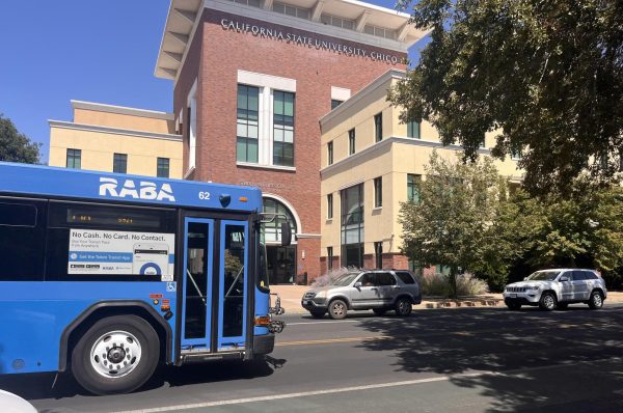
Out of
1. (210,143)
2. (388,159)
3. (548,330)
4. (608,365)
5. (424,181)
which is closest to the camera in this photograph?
(608,365)

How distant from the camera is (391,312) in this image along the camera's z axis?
66.7 feet

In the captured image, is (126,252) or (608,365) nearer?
(126,252)

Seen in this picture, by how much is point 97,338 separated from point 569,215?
27.7m

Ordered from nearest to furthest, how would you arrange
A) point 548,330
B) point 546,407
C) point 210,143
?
point 546,407
point 548,330
point 210,143

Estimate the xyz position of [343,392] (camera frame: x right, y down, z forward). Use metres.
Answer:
(0.44, 2.60, 7.39)

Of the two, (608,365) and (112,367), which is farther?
(608,365)

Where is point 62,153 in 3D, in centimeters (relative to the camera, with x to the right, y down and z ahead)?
(-2187, -470, 4666)

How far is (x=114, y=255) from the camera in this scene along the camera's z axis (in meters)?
7.38

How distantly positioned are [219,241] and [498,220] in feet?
64.7

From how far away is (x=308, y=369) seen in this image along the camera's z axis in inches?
353

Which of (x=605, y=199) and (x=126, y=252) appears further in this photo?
(x=605, y=199)

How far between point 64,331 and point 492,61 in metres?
7.57

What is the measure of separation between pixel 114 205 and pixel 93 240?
0.55 m

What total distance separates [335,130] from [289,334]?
2801 cm

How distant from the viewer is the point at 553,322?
652 inches

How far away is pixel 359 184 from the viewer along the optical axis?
1415 inches

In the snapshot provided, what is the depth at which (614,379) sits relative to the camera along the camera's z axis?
27.2ft

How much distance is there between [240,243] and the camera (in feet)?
27.0

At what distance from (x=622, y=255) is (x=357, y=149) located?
17.1 metres

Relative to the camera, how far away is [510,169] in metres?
35.7

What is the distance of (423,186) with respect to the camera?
25422 mm

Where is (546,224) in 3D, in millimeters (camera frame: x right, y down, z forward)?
(13062, 1009, 29469)
